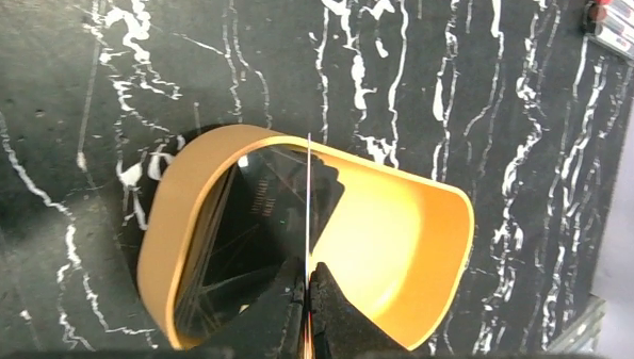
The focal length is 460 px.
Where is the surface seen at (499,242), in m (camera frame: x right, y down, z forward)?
(0.160, 0.055, 0.402)

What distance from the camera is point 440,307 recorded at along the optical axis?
0.281 meters

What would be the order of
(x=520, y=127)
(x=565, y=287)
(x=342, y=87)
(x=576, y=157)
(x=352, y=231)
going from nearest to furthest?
(x=342, y=87) → (x=352, y=231) → (x=520, y=127) → (x=576, y=157) → (x=565, y=287)

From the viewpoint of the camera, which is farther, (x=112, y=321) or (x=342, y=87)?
(x=342, y=87)

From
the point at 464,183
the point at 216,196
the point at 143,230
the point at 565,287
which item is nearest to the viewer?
the point at 216,196

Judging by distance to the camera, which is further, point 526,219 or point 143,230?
point 526,219

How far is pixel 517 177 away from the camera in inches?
15.35

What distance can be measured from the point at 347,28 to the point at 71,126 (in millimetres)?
137

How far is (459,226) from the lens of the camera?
27.9cm

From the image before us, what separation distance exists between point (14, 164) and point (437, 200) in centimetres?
21.8

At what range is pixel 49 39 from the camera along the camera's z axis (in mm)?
157

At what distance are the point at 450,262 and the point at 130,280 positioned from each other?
18.6 centimetres

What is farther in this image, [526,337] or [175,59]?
[526,337]

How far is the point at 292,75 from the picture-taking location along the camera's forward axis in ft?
0.728

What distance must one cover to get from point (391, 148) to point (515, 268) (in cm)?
23.7

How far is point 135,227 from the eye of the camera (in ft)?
0.629

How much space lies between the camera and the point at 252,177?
18.2 centimetres

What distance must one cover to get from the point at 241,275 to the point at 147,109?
0.077 metres

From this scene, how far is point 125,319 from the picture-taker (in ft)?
0.650

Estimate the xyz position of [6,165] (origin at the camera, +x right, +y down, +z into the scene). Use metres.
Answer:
(-0.107, -0.005, 0.157)

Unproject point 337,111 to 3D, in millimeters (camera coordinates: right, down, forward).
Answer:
(11, -36, 245)

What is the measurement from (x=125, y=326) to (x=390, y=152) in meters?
0.173

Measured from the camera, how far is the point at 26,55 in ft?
0.503
